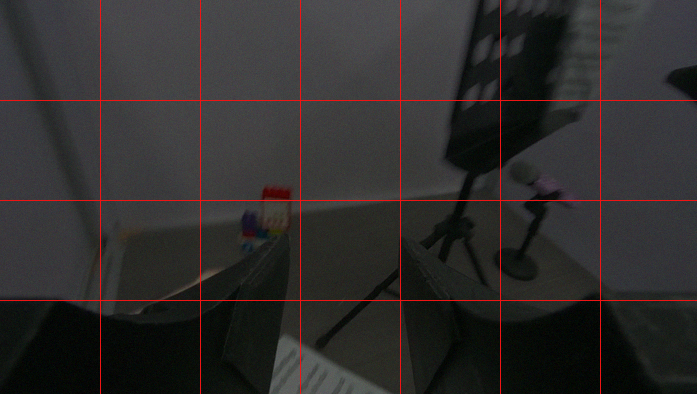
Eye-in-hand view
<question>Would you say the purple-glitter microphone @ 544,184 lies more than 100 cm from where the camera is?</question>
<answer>no</answer>
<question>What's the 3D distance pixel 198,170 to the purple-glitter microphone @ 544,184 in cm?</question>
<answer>78</answer>
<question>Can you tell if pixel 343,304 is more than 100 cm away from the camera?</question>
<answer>no</answer>
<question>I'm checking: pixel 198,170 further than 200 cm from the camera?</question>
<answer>no</answer>
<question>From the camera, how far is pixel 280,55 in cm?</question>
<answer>78</answer>
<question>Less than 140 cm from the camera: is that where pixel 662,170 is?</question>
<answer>yes</answer>
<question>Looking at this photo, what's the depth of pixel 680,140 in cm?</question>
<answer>75</answer>
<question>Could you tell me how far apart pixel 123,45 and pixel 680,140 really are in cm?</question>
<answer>115</answer>
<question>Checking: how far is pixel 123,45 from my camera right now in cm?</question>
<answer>66</answer>
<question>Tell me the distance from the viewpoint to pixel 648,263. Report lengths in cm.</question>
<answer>83</answer>
